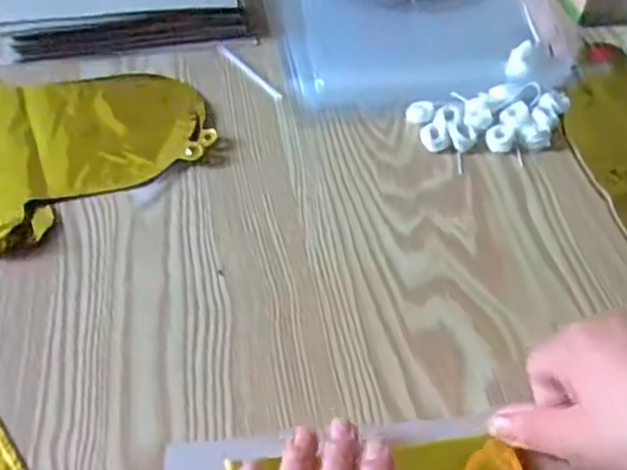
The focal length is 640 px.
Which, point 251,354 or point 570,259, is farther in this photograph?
point 570,259

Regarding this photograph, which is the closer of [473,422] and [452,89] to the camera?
[473,422]

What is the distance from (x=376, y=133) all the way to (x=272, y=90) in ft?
0.300

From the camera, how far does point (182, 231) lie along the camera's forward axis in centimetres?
41.6

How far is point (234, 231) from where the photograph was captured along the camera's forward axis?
1.360ft

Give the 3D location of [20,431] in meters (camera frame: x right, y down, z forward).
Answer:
(-0.151, 0.101, 0.330)

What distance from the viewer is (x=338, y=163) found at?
454 mm

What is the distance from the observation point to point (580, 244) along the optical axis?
41.2 cm

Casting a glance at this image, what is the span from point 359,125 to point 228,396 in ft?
0.746

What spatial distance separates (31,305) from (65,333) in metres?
0.030

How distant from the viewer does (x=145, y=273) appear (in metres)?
0.397

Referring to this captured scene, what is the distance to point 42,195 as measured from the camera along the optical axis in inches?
16.75

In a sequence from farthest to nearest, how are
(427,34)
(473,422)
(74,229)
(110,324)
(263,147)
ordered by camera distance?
(427,34) → (263,147) → (74,229) → (110,324) → (473,422)

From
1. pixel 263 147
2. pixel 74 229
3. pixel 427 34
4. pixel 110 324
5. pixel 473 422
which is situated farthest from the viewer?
pixel 427 34

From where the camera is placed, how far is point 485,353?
0.360m

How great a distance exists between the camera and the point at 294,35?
555 mm

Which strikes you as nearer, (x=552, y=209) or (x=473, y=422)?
(x=473, y=422)

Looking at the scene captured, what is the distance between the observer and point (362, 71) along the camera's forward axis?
516 mm

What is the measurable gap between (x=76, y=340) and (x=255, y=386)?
107 millimetres

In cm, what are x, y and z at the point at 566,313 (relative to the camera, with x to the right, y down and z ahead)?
(14.8, 4.6, 37.8)

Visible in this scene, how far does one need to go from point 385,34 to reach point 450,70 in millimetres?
79

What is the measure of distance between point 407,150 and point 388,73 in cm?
8.9

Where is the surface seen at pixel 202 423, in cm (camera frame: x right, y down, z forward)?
(-5.9, 9.9, 33.9)
